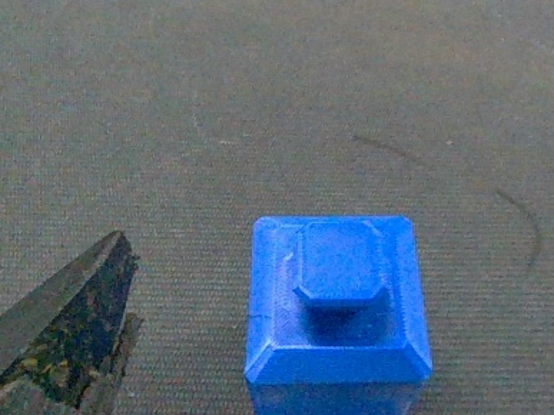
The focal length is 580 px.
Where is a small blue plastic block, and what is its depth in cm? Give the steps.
Position in the image: (338, 364)
Endpoints: (250, 330), (426, 327)
Size in the image = √((426 − 250)² + (330 − 327)²) = 176 px
Actual size ≈ 4.2 cm
Distance from the camera = focal length × actual size / size in the image = 580 × 4.2 / 176 = 13.8 cm
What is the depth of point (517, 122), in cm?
28.7
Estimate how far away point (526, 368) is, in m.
0.206
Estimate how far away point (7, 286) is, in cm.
22.0
